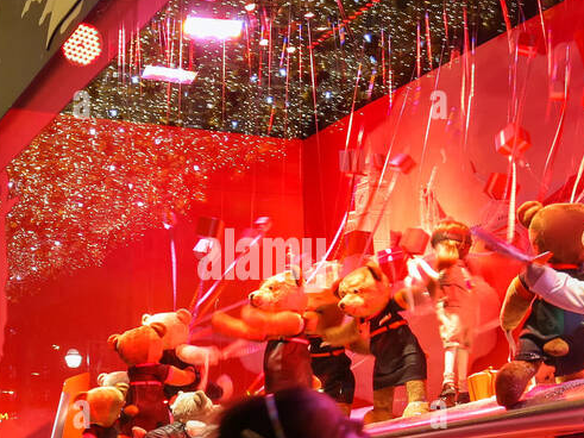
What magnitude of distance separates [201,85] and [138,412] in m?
2.08

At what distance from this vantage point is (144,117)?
22.9 ft

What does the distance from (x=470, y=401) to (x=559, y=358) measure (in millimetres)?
403

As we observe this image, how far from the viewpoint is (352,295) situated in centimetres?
430

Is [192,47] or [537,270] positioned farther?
[192,47]

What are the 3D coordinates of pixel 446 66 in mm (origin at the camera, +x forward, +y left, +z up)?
(6235, -852, 836)

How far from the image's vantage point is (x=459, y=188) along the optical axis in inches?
236

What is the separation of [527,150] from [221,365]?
5.92ft

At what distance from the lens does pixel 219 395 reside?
17.7 feet

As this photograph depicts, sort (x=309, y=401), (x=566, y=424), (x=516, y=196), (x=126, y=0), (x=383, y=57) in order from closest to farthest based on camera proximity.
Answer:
(x=309, y=401) < (x=566, y=424) < (x=126, y=0) < (x=516, y=196) < (x=383, y=57)

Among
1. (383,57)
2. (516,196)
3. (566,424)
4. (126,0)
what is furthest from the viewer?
(383,57)

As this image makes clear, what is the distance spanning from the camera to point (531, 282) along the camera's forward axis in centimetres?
291

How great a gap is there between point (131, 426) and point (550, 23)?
2827mm

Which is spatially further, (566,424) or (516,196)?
(516,196)

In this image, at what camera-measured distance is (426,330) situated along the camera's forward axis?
5536 mm

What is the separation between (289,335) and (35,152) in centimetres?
239

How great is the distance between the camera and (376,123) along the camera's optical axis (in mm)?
6845

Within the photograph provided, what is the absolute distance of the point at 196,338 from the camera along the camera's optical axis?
5.55 meters

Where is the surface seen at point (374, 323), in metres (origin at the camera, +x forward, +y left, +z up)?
(4.34, -0.32, -0.41)

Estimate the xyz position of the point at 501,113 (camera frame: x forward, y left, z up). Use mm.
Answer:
(5675, -1053, 523)

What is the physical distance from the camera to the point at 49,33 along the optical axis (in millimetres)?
4116

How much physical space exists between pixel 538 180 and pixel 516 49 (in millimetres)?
760

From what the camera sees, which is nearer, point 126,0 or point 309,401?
point 309,401
